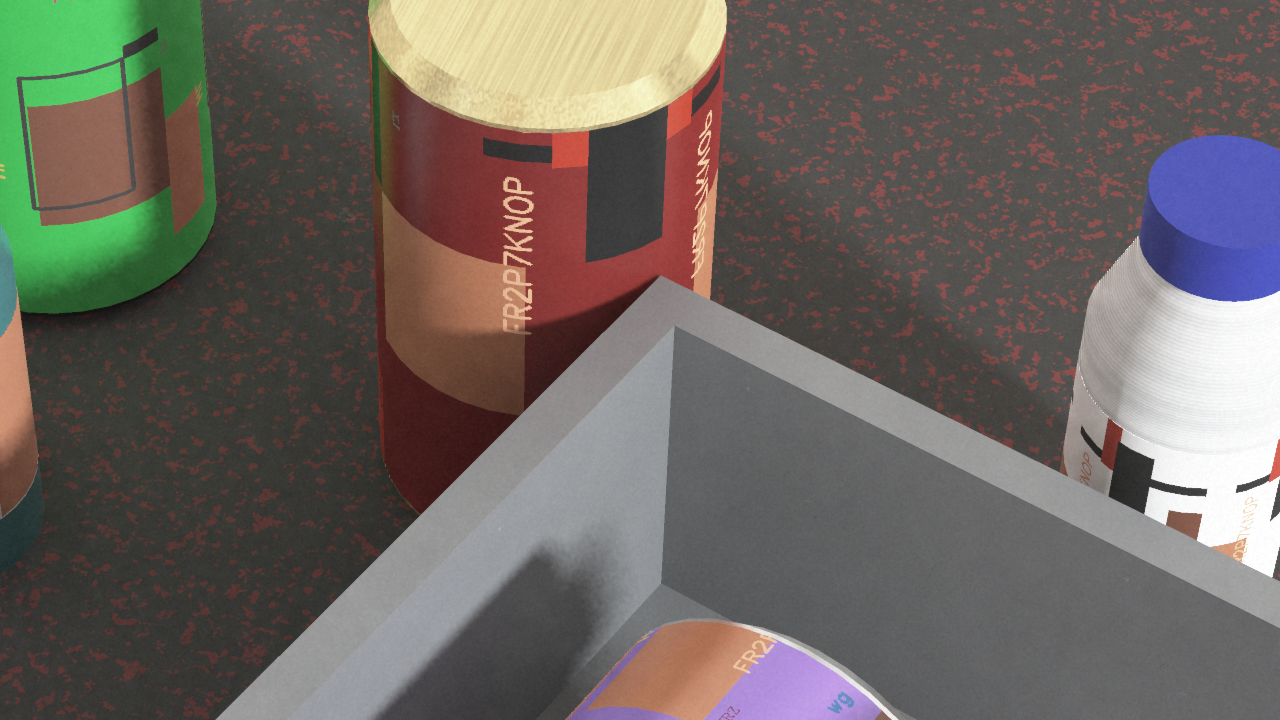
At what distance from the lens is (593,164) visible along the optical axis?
0.651 meters

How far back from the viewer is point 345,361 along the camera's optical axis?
0.767m

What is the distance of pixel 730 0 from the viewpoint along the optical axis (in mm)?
855

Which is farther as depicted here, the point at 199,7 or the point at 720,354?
the point at 199,7

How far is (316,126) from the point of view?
819 mm

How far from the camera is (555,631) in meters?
0.685

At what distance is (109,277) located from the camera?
76.4 centimetres

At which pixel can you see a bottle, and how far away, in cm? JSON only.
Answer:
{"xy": [1190, 355], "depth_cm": 65.2}

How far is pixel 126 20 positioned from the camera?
28.36 inches

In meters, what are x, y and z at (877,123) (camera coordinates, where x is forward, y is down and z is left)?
(0.826, -0.054, -0.054)

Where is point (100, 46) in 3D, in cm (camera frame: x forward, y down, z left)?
(72.1, -6.2, 10.7)

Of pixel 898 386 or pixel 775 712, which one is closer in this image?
pixel 775 712

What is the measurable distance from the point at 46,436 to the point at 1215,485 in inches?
9.54

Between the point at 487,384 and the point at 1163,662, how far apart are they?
0.458ft

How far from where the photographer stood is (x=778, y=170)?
81.4cm

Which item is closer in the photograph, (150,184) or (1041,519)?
(1041,519)

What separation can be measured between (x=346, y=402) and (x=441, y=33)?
0.126m

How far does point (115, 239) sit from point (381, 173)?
3.96 inches
